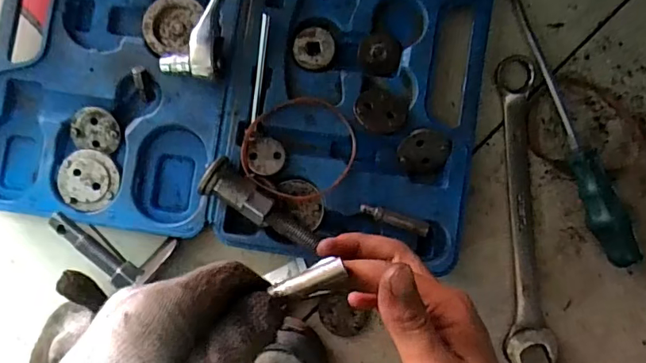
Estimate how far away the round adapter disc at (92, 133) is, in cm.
40.9
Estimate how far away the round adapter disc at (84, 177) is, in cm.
40.4
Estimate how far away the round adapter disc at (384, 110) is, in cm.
38.7
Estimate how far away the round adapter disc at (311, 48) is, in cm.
40.2
